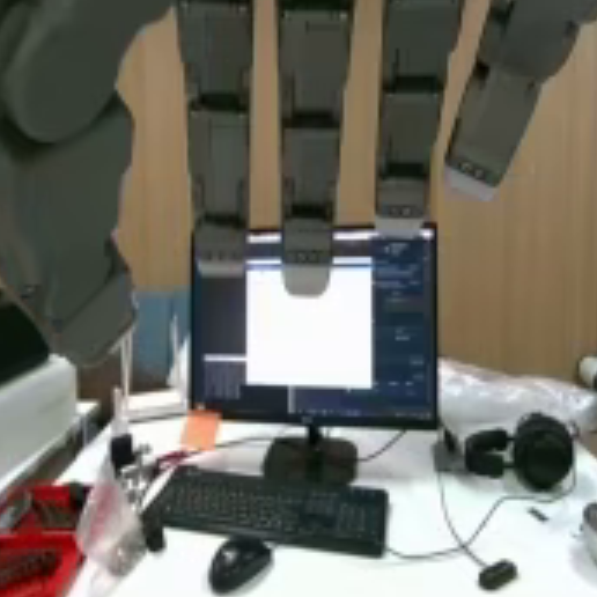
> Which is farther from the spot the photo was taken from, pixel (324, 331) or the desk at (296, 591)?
Out of pixel (324, 331) and the desk at (296, 591), the one further from the camera is pixel (324, 331).
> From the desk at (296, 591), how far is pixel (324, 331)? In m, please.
From the desk at (296, 591) to pixel (324, 331) it is 0.43m.
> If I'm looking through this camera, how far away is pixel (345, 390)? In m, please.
In camera coordinates, pixel (345, 390) has a depth of 1.03m.
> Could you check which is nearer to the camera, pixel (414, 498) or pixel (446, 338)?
Measured from the camera, the closer of pixel (414, 498) and pixel (446, 338) is pixel (414, 498).
